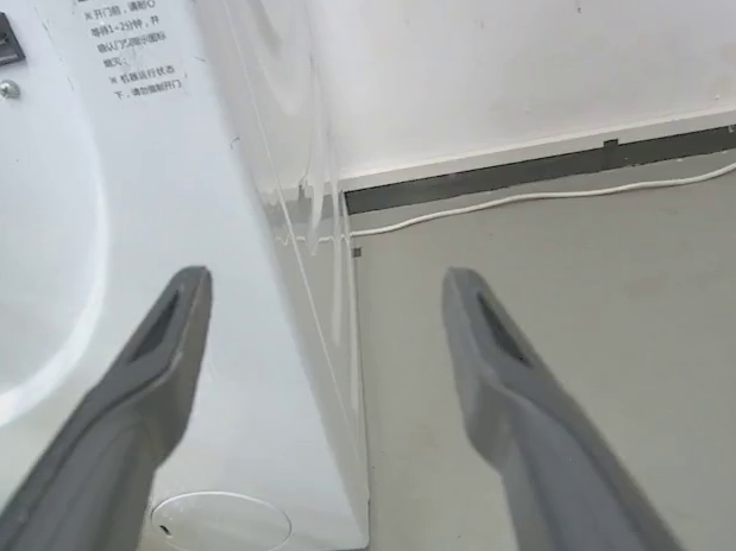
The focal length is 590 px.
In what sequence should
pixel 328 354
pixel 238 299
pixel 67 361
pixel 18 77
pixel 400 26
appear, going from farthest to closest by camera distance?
pixel 400 26 → pixel 328 354 → pixel 67 361 → pixel 238 299 → pixel 18 77

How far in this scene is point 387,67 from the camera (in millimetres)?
773

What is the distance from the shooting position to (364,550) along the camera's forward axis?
536 mm

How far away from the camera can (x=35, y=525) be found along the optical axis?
6.0 centimetres

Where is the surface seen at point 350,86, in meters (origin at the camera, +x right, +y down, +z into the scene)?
(-0.027, -0.261, 0.787)

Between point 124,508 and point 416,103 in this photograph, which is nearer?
point 124,508

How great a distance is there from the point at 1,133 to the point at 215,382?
18.3cm

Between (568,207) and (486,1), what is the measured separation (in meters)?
0.306

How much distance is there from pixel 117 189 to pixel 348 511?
319 mm

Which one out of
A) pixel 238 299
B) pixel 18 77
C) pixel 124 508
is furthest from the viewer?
pixel 238 299

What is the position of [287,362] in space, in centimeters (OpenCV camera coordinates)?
(-4.9, 5.1, 34.4)

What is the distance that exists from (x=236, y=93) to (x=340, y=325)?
29.7 centimetres

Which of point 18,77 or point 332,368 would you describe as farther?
point 332,368

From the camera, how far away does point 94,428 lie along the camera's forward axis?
0.238ft

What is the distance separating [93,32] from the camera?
0.711 feet

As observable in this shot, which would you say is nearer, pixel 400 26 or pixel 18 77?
pixel 18 77

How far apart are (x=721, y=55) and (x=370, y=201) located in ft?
1.663

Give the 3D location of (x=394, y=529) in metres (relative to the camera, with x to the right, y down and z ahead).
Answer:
(0.022, 0.233, 0.549)

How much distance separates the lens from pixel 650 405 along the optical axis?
606 millimetres

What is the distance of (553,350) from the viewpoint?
0.672 metres

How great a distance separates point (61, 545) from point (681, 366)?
678 millimetres

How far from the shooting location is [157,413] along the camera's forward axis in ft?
0.262

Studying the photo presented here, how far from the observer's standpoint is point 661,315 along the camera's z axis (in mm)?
686
